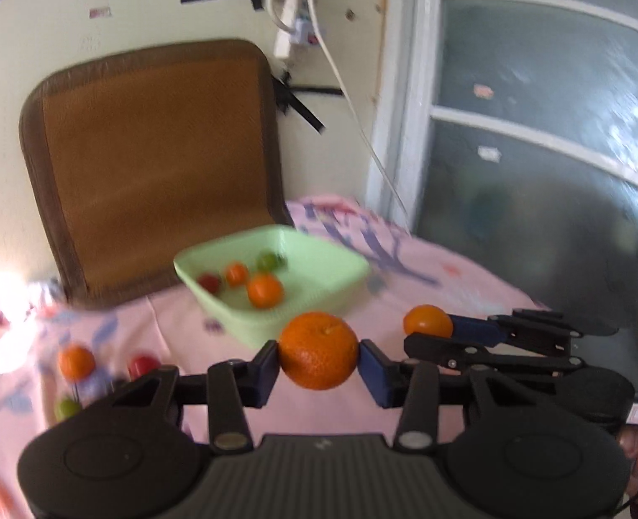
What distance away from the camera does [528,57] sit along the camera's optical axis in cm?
36.3

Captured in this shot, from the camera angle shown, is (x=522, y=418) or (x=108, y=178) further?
(x=108, y=178)

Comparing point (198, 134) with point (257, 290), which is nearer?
point (257, 290)

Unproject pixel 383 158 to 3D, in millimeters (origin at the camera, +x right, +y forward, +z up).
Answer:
(140, 650, 221)

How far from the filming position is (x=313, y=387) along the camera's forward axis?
0.435 ft

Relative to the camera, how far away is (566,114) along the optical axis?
34.7 cm

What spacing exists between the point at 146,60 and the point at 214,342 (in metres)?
0.37

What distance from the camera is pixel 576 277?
1.328ft

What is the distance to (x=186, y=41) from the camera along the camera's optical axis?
0.33 metres

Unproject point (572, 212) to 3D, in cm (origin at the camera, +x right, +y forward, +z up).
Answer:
(42.0, 38.9, 8.5)

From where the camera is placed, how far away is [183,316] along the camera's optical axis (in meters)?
0.31

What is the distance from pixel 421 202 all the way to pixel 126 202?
0.56 meters

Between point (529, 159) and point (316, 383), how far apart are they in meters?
0.52

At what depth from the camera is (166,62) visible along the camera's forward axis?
320 millimetres

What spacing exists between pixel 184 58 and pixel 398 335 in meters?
0.44

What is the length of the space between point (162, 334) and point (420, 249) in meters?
0.40

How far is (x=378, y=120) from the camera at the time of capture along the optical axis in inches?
24.78

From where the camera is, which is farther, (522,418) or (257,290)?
(257,290)

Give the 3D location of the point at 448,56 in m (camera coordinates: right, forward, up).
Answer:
(0.251, 0.480, 0.403)

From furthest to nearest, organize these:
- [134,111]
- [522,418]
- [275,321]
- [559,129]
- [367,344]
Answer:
[559,129]
[134,111]
[275,321]
[367,344]
[522,418]

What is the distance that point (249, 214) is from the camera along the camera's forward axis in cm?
50.0

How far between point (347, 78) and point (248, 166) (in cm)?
28.2

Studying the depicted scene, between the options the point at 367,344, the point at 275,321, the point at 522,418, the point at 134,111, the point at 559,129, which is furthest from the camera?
the point at 559,129
